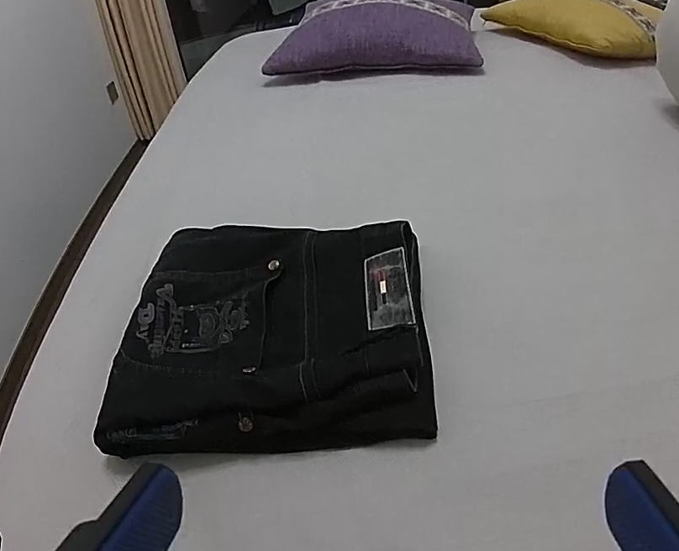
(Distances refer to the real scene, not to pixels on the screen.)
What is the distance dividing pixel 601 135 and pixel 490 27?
0.706 m

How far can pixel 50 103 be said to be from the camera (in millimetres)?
1585

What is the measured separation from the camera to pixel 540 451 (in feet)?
1.026

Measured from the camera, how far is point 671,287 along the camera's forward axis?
1.331 ft

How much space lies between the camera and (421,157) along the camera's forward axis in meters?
0.657

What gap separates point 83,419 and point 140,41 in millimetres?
2102

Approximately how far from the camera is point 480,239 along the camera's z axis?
0.501 meters

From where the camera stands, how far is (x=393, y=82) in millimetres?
901

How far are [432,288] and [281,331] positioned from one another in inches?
5.55

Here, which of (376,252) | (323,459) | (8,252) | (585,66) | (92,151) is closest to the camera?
(323,459)

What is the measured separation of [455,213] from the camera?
54.2 centimetres

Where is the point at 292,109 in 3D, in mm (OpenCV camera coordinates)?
(-84, -288, 860)

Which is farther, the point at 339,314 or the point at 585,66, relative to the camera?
the point at 585,66

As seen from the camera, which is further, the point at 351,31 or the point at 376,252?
the point at 351,31

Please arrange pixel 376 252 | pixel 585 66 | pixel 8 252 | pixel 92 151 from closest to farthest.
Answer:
1. pixel 376 252
2. pixel 585 66
3. pixel 8 252
4. pixel 92 151

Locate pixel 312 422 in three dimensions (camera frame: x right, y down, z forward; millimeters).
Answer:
(-20, 100, 341)

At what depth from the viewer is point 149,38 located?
79.15 inches

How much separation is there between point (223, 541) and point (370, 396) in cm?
14.2

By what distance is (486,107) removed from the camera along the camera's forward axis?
0.767 m

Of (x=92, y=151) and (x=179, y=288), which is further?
(x=92, y=151)

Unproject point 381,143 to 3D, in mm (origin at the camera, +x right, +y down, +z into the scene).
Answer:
(57, -186, 705)

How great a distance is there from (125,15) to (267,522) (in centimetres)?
226.2

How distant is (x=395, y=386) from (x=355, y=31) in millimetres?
801
